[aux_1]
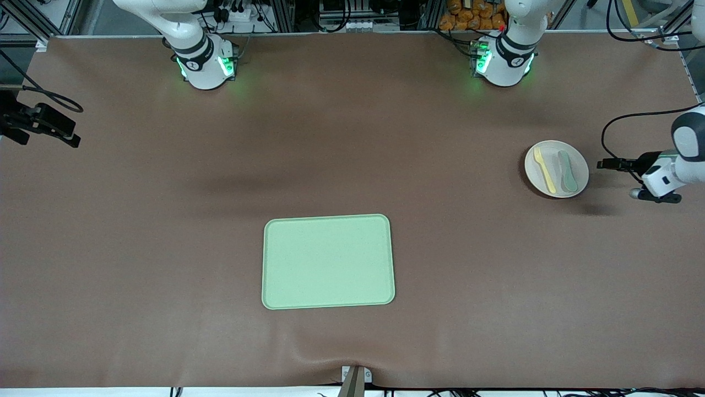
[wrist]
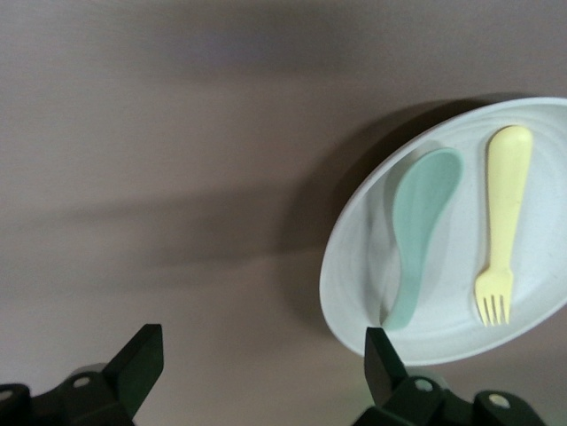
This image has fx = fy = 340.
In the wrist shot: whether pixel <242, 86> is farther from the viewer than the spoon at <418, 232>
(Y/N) N
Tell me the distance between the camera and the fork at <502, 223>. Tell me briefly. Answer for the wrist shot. The camera is 218 mm from the fork at <502, 223>.
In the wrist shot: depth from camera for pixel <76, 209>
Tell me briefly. That's 180 mm.
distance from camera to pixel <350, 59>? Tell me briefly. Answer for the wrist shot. It's about 163 mm away.
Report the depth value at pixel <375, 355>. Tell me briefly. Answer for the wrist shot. I'd say 133 mm.
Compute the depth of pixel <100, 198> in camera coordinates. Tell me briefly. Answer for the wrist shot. About 179 mm.
